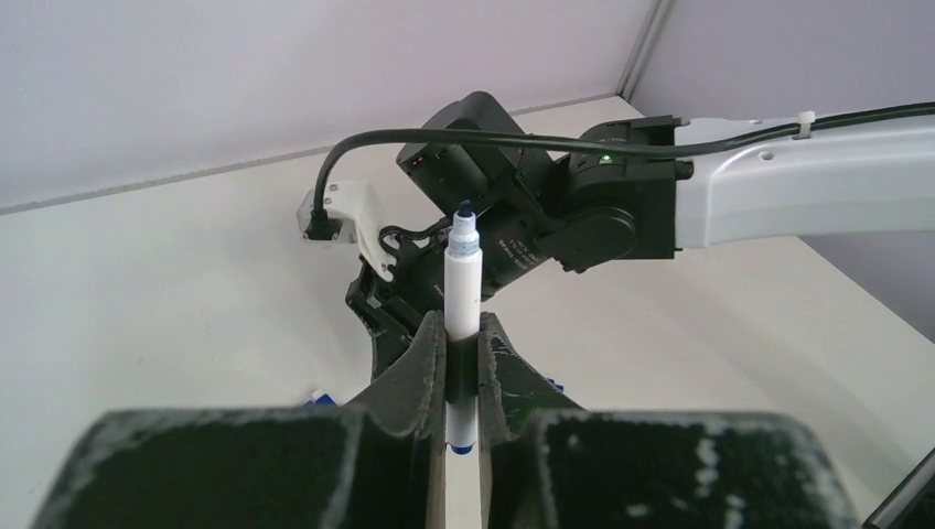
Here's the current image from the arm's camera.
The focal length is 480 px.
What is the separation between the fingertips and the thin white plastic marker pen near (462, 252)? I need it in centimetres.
~4.4 centimetres.

